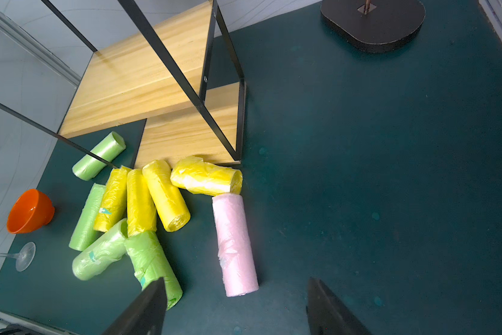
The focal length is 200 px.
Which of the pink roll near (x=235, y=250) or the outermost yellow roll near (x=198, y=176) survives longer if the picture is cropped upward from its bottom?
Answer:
The outermost yellow roll.
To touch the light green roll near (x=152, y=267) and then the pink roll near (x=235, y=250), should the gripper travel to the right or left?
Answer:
Right.
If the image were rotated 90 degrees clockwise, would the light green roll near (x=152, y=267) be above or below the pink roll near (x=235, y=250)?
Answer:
Above.
